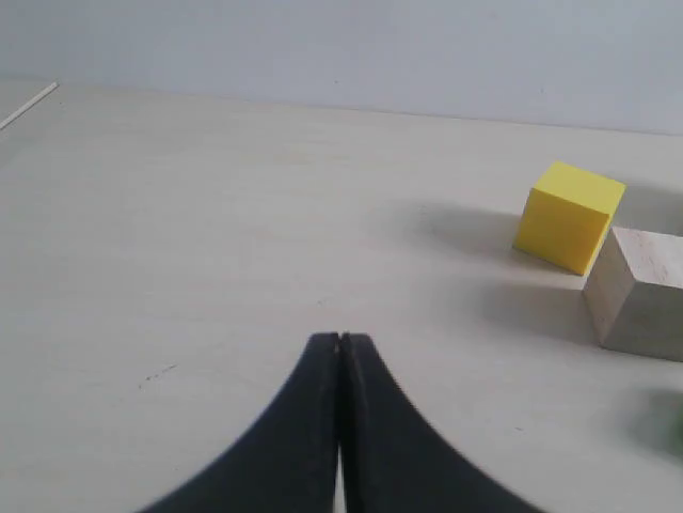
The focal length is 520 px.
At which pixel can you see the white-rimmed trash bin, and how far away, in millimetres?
white-rimmed trash bin not visible
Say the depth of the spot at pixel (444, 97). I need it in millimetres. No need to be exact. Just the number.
650
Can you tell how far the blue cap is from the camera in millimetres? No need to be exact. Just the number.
not in this picture
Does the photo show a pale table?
yes
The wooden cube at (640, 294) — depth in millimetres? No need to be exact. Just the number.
332
